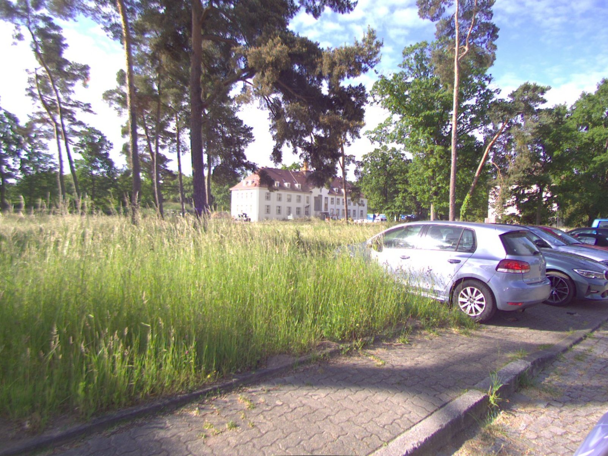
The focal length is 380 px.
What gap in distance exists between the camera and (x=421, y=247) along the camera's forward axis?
6310 mm

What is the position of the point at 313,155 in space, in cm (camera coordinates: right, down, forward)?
(29, -203, 1100)

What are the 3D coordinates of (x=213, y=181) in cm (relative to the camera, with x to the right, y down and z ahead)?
(-1223, -605, 5142)

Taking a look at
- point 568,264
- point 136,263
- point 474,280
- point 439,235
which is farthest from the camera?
point 568,264

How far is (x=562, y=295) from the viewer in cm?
686

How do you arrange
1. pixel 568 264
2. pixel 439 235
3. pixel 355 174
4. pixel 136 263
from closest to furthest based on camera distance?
pixel 136 263
pixel 439 235
pixel 568 264
pixel 355 174

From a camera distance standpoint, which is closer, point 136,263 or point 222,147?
point 136,263

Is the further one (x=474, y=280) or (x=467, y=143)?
(x=467, y=143)

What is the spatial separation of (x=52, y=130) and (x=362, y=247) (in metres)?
52.0

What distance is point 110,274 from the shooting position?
3.52 meters

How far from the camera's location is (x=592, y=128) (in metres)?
62.4

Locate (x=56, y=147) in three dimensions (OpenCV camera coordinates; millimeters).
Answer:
(-27080, -8525, 42182)

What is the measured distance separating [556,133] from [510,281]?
6231 cm

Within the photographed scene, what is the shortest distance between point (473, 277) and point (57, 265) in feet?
17.5

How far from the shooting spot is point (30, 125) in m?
43.6

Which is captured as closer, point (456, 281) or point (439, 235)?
point (456, 281)

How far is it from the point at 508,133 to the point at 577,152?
1565cm

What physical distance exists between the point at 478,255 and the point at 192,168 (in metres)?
10.2

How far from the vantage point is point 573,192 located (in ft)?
194

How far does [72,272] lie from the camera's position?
333 centimetres

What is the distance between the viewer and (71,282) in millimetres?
3379

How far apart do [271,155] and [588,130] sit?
70880 millimetres

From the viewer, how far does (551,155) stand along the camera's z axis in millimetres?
56941
